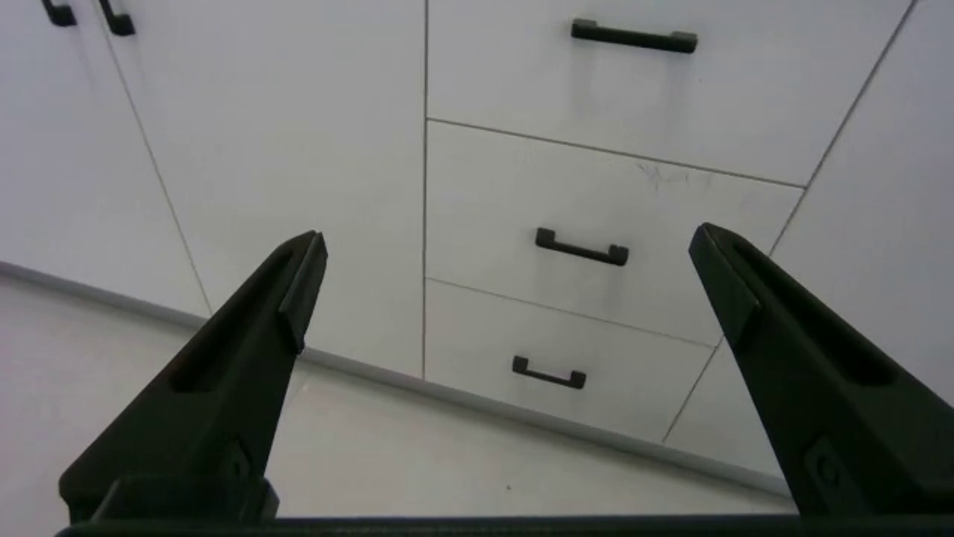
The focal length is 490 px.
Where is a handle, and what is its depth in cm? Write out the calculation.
Position in the image: (680, 42)
Opposite edges: (571, 28), (697, 44)
Span in pixels = √((697 - 571)² + (44 - 28)²) = 127 px
True span ≈ 10.0 cm
Depth = focal length · true span / span in pixels = 490 · 10.0 / 127 = 38.6 cm
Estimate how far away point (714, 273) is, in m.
0.120
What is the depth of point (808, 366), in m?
0.087
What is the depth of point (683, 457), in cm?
74.7
